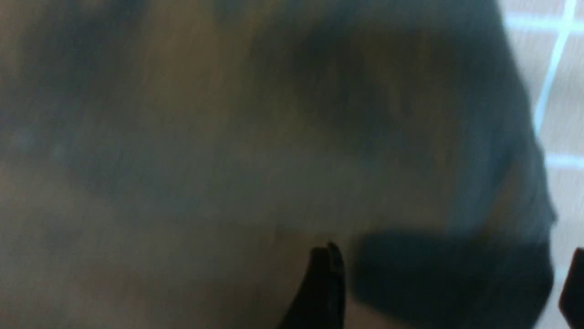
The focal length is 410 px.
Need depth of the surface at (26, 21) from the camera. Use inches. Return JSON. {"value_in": 4.6}
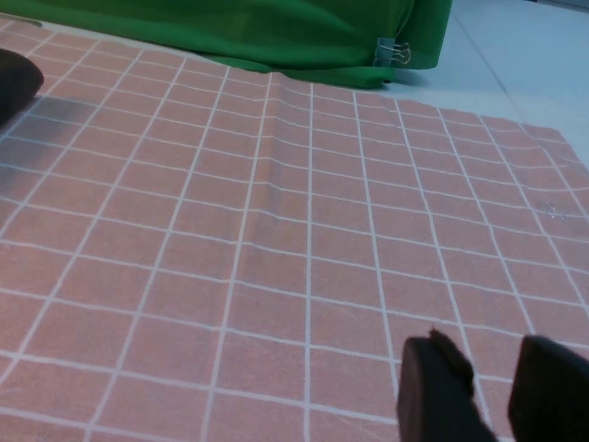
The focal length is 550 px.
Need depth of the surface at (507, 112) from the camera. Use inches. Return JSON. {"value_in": 24.0}
